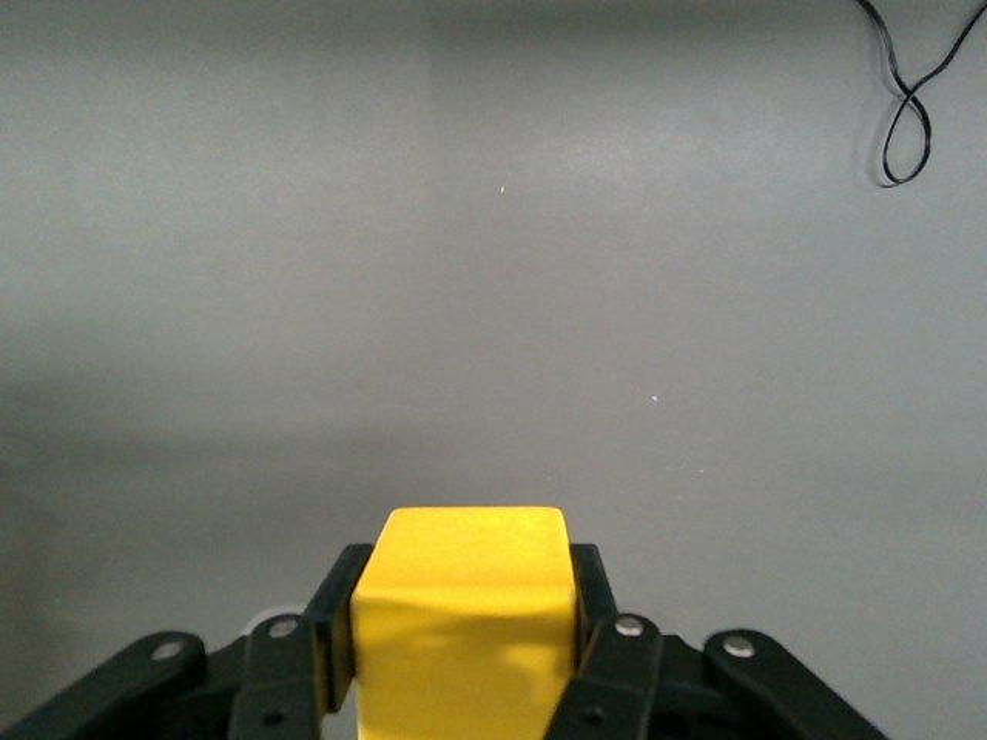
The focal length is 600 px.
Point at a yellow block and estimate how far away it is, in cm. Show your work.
Position in the image: (464, 597)
Opposite edges: (352, 623), (574, 623)
Span in pixels = 574 − 352 = 222 px
Real span ≈ 4.7 cm
Depth = focal length × real span / span in pixels = 600 × 4.7 / 222 = 12.7 cm
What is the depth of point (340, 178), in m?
0.524
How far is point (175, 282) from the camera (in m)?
0.547
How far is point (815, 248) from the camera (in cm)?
52.4
